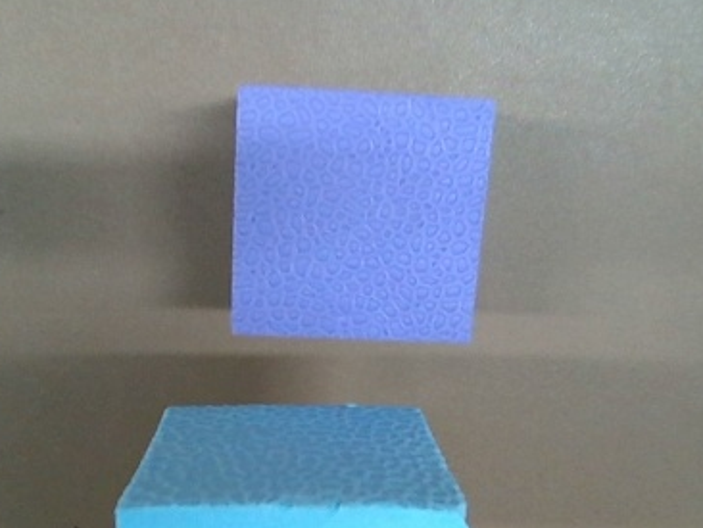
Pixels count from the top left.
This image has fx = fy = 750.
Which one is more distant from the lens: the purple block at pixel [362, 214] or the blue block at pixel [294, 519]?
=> the purple block
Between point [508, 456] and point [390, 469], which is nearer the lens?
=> Point [390, 469] is closest.
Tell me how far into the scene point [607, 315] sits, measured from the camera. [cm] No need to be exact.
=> Point [607, 315] sits about 25 centimetres away.
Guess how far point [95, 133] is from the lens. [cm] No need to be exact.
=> I'd estimate 23 centimetres.
